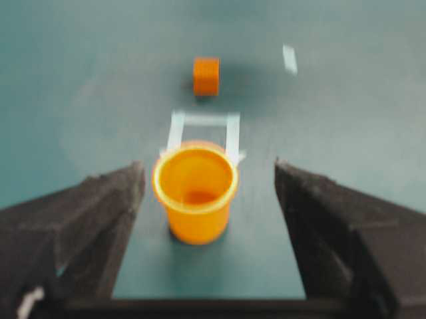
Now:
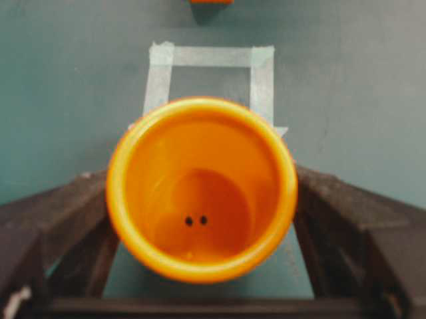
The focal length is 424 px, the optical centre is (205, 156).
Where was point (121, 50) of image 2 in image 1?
[156, 116]
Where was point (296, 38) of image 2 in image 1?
[252, 111]
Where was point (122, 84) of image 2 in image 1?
[157, 133]
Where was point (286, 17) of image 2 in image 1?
[247, 100]
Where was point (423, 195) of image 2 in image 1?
hidden
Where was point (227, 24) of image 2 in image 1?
[215, 103]
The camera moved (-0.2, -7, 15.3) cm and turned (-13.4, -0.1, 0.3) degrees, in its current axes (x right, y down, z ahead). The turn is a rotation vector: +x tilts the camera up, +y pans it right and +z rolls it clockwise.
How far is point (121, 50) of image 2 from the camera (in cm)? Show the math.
Same point in image 1: (156, 116)
Lens distortion: small
Without the rotation = (156, 116) rotated by (13.4, 0.1, -0.3) degrees = (154, 12)
Shift in y = 12 - 50 = -38 px
Pixels from centre = 12 - 156 = -144 px
Depth = (focal length × move down - pixels from centre × move ahead) / shift = (424 × (-7) - (-144) × 15.3) / (-38) = (-2968 - (-2203.2)) / (-38) = -764.8 / (-38) = 20.1 cm
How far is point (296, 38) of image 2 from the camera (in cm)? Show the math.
Same point in image 1: (252, 111)
Lens distortion: small
Without the rotation = (252, 111) rotated by (13.4, 0.1, -0.3) degrees = (255, 6)
Shift in x = 255 - 296 = -41 px
Pixels from centre = 255 - 205 = 50 px
Depth = (focal length × move right - pixels from centre × move ahead) / shift = (424 × (-0.2) - 50 × 15.3) / (-41) = (-84.8 - 765) / (-41) = -849.8 / (-41) = 20.7 cm
